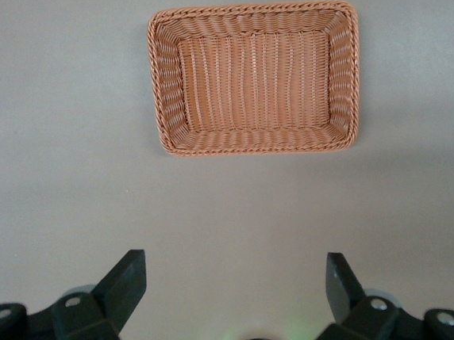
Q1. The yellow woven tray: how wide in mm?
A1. That'd be about 242 mm.

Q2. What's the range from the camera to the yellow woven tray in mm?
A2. Close to 572 mm.

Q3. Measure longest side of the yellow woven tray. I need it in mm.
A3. It comes to about 344 mm.

